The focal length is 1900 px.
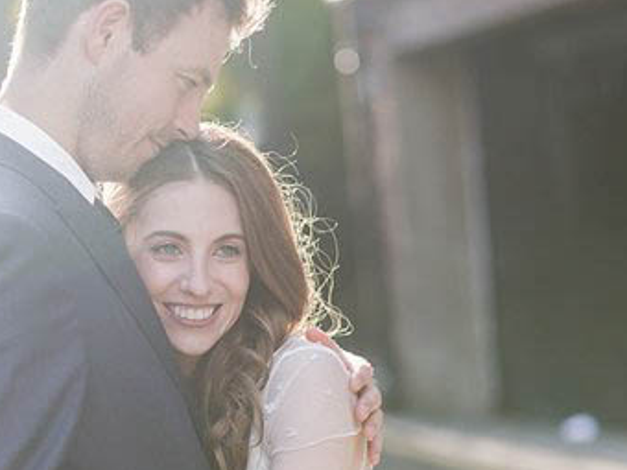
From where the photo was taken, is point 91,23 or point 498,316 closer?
point 91,23

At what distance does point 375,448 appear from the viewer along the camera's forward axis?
8.76ft

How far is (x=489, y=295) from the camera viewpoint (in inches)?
577

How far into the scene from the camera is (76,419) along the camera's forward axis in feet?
6.89

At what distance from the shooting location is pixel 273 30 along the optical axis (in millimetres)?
16582

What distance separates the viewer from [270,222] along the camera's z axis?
2642mm

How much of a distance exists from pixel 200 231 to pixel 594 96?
10.4 m

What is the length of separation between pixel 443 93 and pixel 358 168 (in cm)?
116

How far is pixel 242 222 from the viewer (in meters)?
2.63

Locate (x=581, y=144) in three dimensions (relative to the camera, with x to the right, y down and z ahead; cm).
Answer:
(181, -61, 1296)

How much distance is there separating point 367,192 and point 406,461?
390 cm

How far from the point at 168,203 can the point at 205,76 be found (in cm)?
22

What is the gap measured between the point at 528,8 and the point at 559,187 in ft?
4.60

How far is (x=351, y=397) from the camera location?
8.41ft

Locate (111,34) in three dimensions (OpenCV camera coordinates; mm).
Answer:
(-247, -246, 2334)

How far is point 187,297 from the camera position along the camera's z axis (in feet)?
8.36

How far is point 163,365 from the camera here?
2256 millimetres

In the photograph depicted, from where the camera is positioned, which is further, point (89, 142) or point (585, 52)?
point (585, 52)

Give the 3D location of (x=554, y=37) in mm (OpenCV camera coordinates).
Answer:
(1637, -1342, 13072)

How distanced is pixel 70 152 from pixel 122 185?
0.83ft
